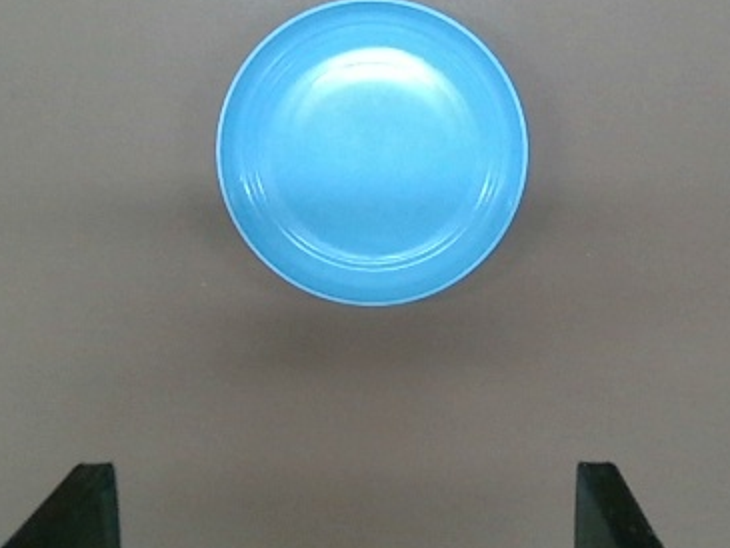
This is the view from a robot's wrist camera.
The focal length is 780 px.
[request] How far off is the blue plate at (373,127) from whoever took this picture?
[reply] 50.8 cm.
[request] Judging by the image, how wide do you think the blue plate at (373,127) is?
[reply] 19.7 cm.
